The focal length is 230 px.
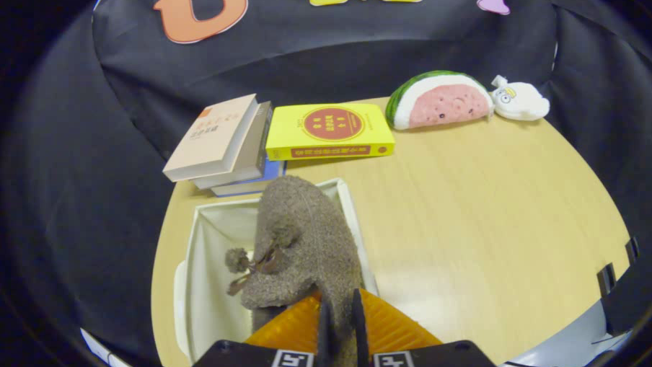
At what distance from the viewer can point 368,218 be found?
15.63 inches

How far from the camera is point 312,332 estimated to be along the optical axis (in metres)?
0.091

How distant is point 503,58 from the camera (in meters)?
0.587

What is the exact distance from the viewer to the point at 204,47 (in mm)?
530

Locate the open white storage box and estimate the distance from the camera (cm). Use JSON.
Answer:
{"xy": [205, 264], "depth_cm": 26.0}

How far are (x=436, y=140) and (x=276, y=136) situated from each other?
0.372 metres

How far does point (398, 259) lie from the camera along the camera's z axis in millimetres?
331

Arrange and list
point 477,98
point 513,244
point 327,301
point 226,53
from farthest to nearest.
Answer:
point 226,53
point 477,98
point 513,244
point 327,301

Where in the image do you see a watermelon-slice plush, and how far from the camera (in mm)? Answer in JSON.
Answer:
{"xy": [439, 101], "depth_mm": 461}

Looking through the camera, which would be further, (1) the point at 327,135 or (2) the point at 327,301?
(1) the point at 327,135

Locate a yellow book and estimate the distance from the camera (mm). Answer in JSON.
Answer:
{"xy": [329, 131], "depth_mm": 478}

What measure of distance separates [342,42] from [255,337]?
0.768 metres

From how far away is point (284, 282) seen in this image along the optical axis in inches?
5.49

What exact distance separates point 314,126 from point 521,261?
505 millimetres

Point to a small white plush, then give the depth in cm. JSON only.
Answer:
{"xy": [520, 101], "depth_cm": 44.0}

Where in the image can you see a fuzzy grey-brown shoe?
(303, 243)

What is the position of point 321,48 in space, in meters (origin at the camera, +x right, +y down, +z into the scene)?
(-0.028, -0.471, 0.595)

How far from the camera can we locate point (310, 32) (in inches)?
21.71

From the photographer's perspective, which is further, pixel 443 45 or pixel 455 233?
pixel 443 45

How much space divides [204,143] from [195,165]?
0.231 ft

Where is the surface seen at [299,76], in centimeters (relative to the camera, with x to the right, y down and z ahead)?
(-9.3, -38.8, 66.5)

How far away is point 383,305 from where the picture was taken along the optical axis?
116 mm
